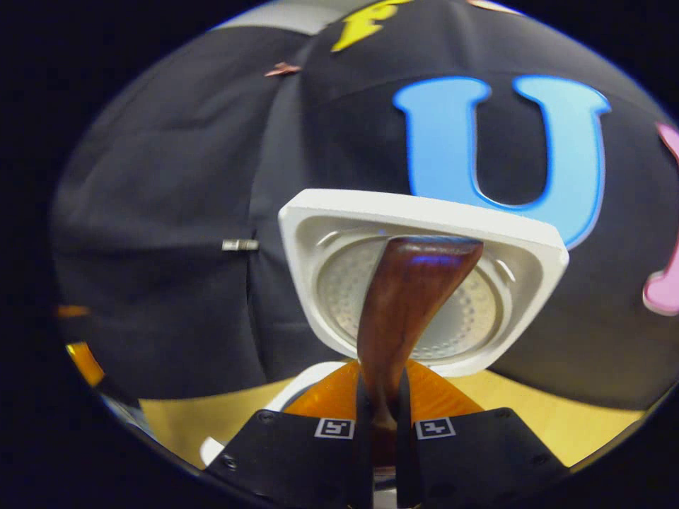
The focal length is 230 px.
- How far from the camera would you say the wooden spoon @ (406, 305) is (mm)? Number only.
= 70
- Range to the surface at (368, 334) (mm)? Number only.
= 79
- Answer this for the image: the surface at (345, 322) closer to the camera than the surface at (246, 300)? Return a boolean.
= True
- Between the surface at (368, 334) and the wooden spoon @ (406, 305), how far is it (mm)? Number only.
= 21
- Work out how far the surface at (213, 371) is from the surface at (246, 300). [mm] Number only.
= 353
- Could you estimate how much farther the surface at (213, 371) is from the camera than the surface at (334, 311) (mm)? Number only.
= 402
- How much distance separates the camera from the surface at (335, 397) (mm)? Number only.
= 88
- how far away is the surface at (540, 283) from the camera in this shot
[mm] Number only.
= 102
